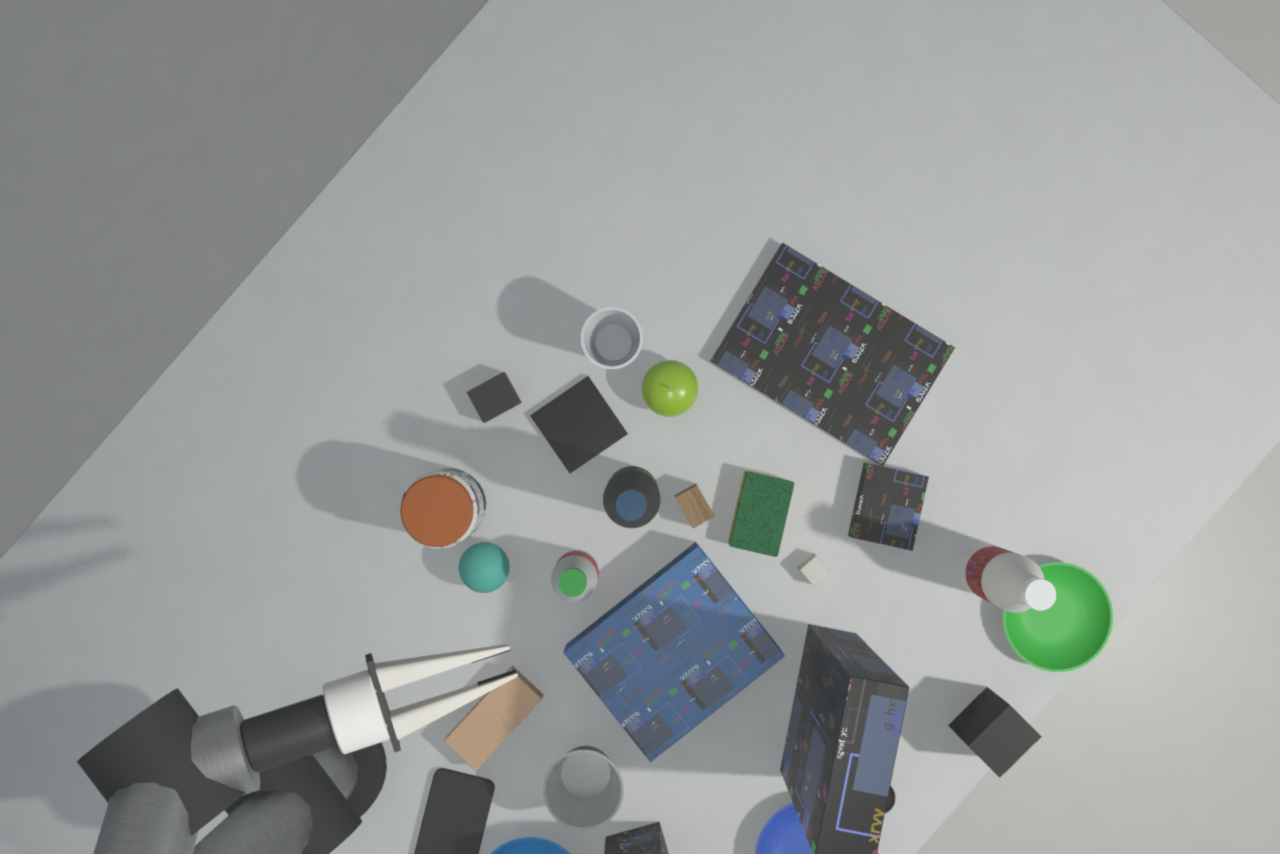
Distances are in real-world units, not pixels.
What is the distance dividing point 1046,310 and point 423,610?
0.78m

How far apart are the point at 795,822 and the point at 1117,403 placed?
599mm

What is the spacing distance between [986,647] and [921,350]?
34.6cm

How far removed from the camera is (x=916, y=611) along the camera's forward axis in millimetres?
1623

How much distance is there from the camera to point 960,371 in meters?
1.62

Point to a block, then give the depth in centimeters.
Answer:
(694, 505), 158.4 centimeters

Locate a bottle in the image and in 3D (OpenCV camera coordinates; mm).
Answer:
[575, 576], at (-68, 159, 1516)

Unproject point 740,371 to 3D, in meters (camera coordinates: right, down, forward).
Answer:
(0.113, -0.062, 1.605)

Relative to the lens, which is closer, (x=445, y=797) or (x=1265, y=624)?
(x=445, y=797)

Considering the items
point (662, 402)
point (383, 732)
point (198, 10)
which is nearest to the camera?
point (383, 732)

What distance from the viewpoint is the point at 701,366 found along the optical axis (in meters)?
1.62

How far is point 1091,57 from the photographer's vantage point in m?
1.62

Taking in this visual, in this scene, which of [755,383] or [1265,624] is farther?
[1265,624]

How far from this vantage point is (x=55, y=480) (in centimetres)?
224.2

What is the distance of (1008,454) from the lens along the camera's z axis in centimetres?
162.2

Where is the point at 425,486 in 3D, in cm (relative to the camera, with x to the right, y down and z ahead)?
(-22.6, 6.3, 150.7)

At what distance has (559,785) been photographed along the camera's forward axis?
5.265 feet

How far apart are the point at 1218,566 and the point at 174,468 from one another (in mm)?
1575

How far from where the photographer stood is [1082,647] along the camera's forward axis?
160.9 cm
